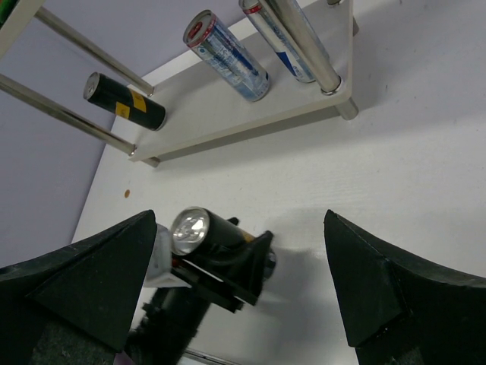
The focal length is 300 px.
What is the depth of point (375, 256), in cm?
8.6
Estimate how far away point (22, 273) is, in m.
0.07
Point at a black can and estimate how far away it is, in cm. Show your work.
Location: (105, 93)
Edge pixels: (119, 115), (132, 90)
Span in pixels = sqrt((132 - 119)**2 + (115 - 90)**2) = 28 px
True span ~ 5.2 cm
Depth = focal length * true span / span in pixels = 300 * 5.2 / 28 = 55.7 cm
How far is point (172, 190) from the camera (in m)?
0.62
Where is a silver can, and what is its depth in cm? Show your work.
Location: (211, 41)
Edge pixels: (192, 21), (264, 93)
Span in pixels = sqrt((264 - 192)**2 + (93 - 21)**2) = 102 px
True span ~ 13.9 cm
Depth = focal length * true span / span in pixels = 300 * 13.9 / 102 = 40.9 cm
